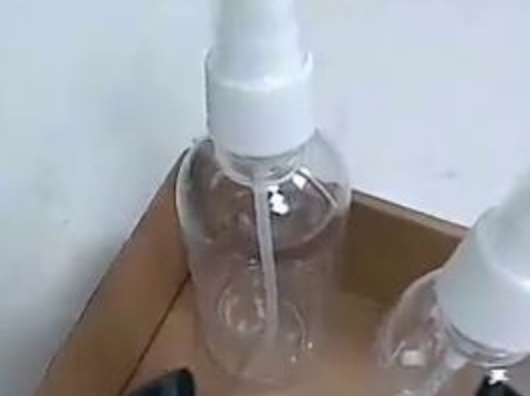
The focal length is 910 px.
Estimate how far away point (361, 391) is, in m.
0.283
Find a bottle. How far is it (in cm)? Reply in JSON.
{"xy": [265, 195], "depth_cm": 20.2}
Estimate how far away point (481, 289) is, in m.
0.161
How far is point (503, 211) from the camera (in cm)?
15.9
